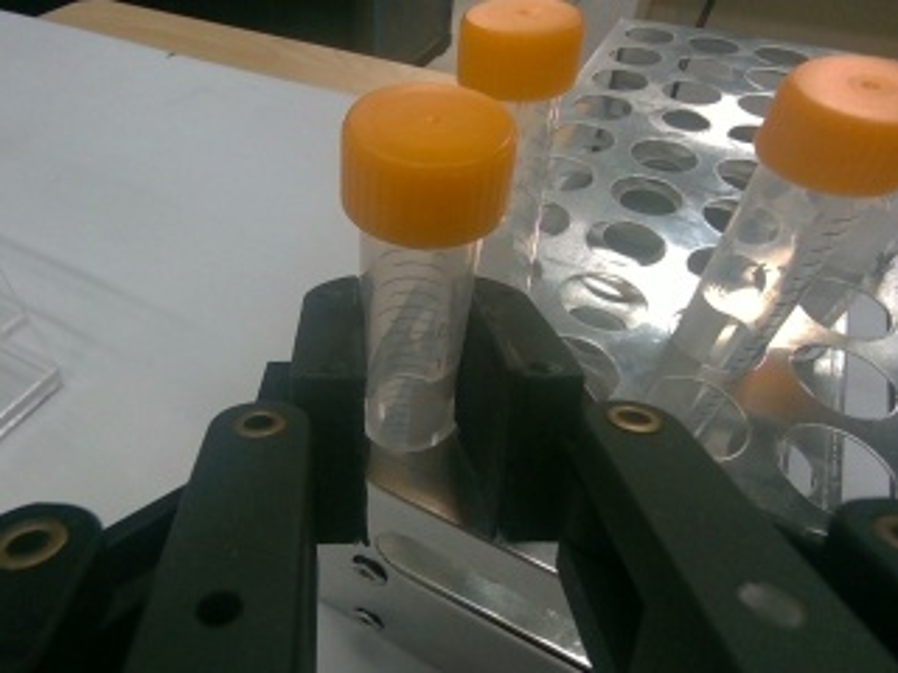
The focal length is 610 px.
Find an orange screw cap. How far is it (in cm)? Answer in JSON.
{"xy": [857, 121], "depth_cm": 7.9}
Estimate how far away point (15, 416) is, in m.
0.20
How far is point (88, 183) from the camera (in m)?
0.30
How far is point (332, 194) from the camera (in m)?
0.29
